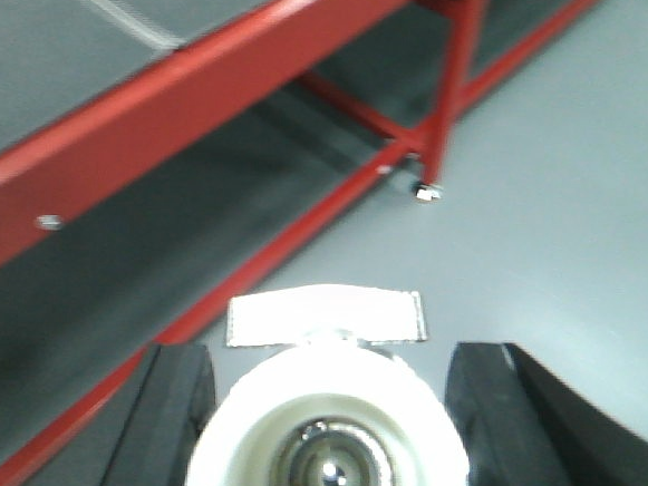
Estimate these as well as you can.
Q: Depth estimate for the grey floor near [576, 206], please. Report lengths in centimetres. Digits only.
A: 150.3
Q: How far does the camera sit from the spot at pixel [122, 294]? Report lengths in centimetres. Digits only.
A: 130.4
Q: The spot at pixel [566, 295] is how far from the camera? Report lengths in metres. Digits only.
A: 1.333
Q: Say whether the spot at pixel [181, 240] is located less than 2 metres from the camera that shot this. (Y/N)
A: Y
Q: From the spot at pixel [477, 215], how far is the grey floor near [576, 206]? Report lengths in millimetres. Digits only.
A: 275
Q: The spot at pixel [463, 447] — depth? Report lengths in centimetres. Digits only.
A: 10.5
